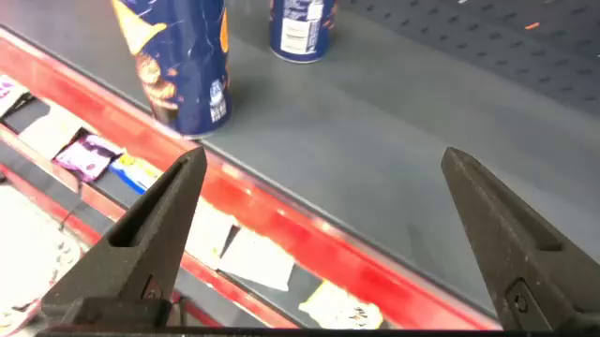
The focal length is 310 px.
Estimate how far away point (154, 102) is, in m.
0.219
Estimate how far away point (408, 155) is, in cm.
27.1
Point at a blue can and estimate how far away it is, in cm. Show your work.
Position in the image: (301, 17)
Edge pixels: (270, 31), (329, 31)
Apparent size = 329 - 270 = 59 px
Actual size ≈ 6.0 cm
Depth = focal length * actual size / apparent size = 310 * 6.0 / 59 = 31.5 cm
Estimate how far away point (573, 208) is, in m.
0.266
